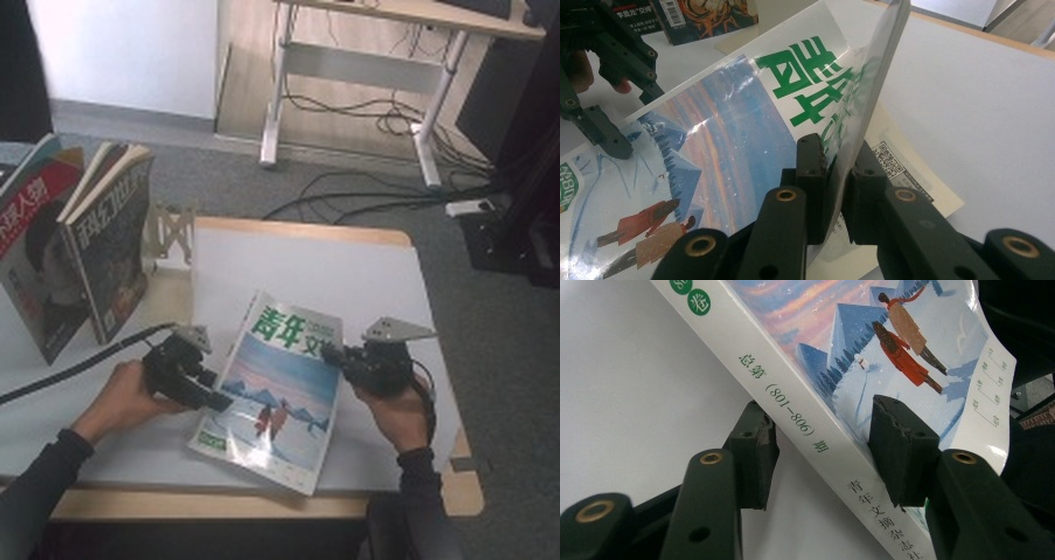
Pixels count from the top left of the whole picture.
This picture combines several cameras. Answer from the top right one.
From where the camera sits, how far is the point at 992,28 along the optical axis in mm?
1544

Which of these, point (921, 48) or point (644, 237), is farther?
point (921, 48)

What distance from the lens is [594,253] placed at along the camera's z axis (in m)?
0.175

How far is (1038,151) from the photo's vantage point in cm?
21.5

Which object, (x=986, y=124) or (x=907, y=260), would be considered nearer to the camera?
(x=907, y=260)

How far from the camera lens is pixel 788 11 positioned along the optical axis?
1.019 ft

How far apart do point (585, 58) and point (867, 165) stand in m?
0.283

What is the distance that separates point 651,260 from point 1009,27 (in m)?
2.100

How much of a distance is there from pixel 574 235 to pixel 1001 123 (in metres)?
0.366

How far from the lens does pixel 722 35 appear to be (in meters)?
0.373

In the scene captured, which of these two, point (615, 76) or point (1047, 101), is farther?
point (1047, 101)

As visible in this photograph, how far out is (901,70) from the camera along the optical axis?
29.6cm

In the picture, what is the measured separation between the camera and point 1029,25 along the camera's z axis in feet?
5.142

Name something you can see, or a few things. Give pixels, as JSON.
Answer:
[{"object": "glossy cover", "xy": [734, 135]}]

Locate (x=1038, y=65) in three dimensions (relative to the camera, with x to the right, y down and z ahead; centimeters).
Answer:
(26.6, -8.5, 29.0)

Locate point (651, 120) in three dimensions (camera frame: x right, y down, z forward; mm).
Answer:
(-135, -16, 219)

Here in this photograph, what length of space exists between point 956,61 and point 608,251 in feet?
1.253

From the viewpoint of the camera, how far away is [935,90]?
271mm
